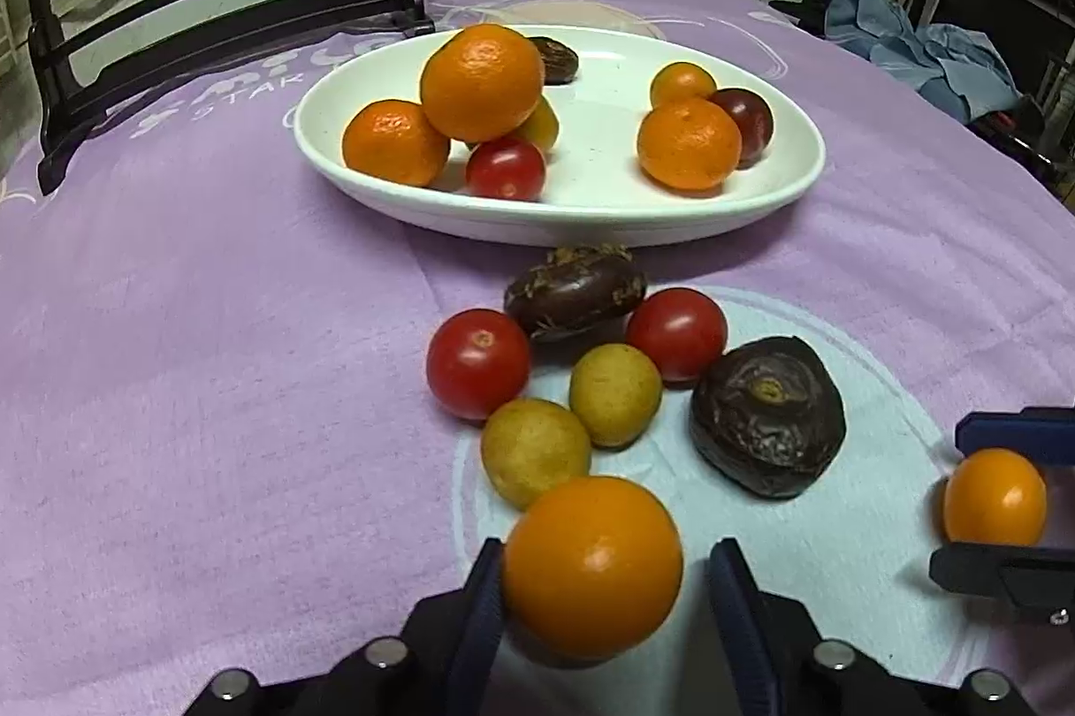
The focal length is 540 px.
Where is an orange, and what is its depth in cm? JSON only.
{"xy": [590, 575], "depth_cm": 9.3}
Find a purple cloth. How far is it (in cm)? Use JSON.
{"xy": [178, 451], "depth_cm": 12.5}
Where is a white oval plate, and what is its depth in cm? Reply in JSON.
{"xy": [606, 156], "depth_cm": 23.2}
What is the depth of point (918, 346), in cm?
18.5
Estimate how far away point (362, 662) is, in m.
0.070
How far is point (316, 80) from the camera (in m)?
0.275
